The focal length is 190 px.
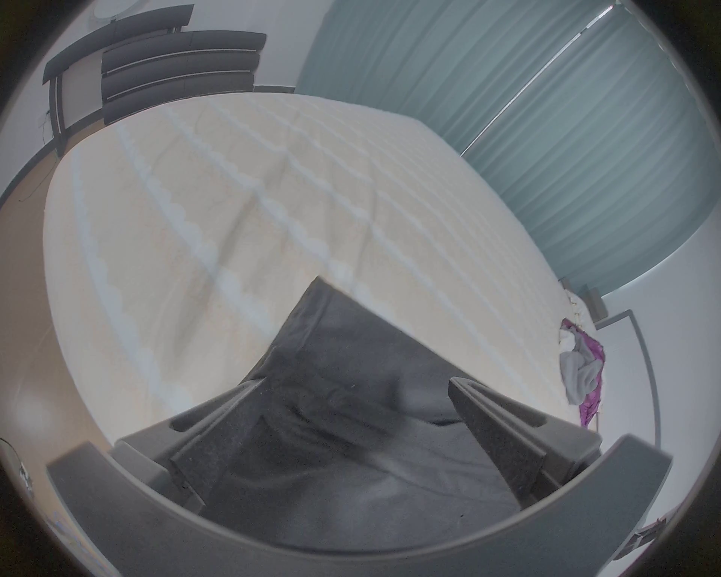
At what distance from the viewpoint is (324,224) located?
0.612 feet

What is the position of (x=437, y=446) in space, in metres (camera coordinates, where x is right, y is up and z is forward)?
(0.068, -0.137, 0.134)

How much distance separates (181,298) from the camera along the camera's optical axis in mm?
100

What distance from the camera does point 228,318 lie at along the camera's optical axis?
0.113m

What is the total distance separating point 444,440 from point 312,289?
0.175m

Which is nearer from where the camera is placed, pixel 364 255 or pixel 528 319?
pixel 364 255

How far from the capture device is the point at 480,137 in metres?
0.933

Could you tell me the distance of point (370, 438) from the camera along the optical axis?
0.386 feet

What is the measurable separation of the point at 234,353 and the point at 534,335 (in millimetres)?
536

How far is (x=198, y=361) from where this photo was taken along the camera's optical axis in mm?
93

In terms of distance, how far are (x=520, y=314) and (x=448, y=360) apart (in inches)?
10.99

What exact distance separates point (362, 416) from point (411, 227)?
229mm

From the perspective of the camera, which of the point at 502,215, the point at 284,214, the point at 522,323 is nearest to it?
the point at 284,214

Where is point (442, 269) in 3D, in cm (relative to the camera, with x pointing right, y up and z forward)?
(11.1, 2.6, 24.9)

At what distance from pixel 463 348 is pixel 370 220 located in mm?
185

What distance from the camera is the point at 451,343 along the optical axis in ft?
0.656

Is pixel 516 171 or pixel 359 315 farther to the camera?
pixel 516 171

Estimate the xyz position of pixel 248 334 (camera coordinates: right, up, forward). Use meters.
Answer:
(-0.074, -0.030, 0.116)

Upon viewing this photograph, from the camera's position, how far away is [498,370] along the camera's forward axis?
22.3 cm

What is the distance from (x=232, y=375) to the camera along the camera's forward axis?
0.101 meters

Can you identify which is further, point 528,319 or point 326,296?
point 528,319

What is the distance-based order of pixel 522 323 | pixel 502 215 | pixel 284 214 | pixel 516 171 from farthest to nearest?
pixel 516 171, pixel 502 215, pixel 522 323, pixel 284 214

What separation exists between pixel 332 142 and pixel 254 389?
356mm
